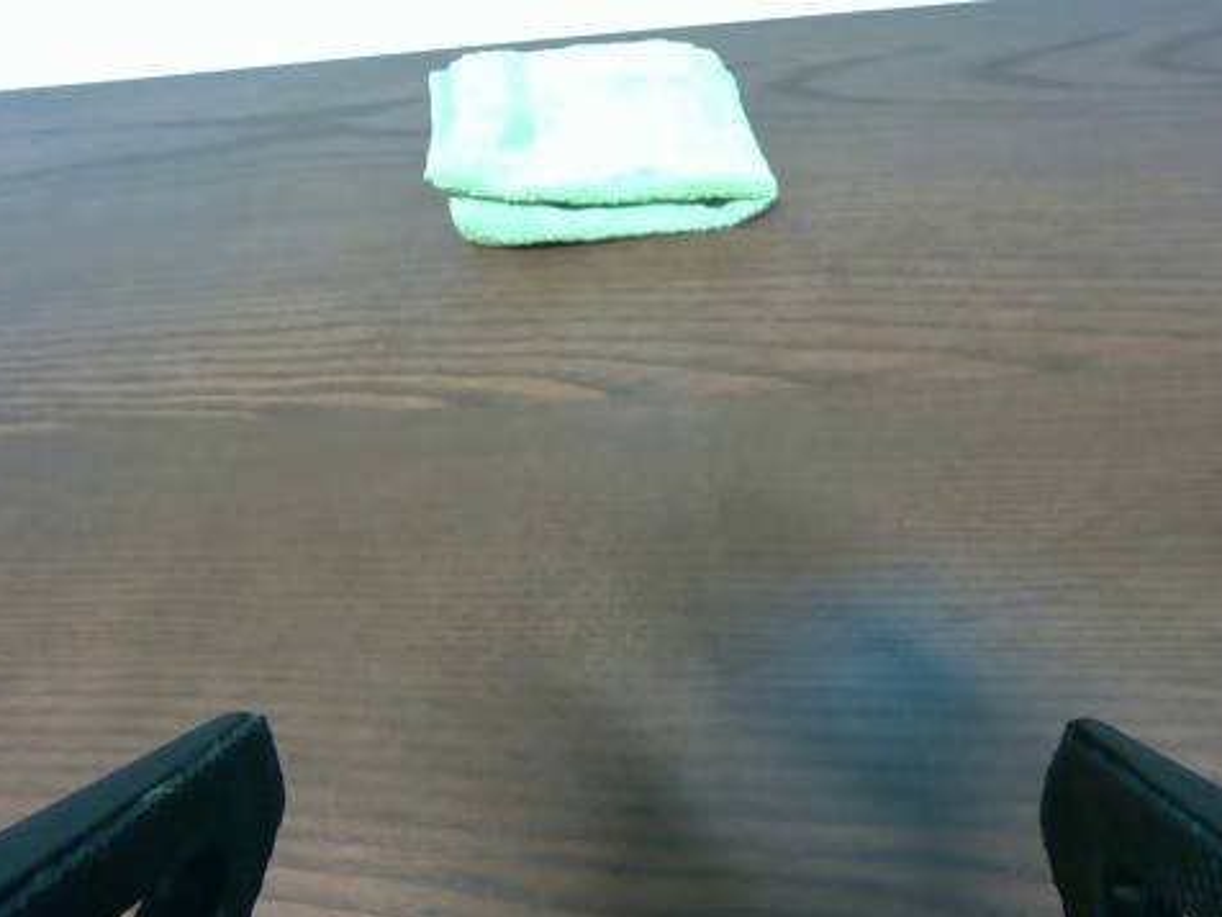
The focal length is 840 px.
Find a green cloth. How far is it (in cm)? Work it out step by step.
Position in the image: (591, 139)
Edges: (430, 154), (750, 131)
Span in the image = √((750 − 430)² + (154 − 131)²) = 321 px
Real span ≈ 14.6 cm
Distance from the camera = focal length × real span / span in the image = 840 × 14.6 / 321 = 38.2 cm
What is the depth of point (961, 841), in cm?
19.9
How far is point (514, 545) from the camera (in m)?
0.272
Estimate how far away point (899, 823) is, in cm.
20.3
